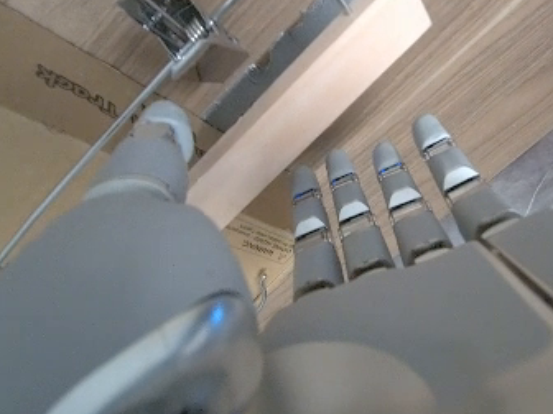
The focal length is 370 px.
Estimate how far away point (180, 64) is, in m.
0.119
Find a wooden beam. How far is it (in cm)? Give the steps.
Position in the image: (371, 36)
Edge pixels: (283, 74), (332, 122)
Apparent size = √((332 − 283)² + (122 − 74)²) = 69 px
Actual size ≈ 2.9 cm
Distance = focal length × actual size / apparent size = 370 × 2.9 / 69 = 15.6 cm
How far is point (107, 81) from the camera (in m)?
0.177
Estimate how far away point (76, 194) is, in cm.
15.5
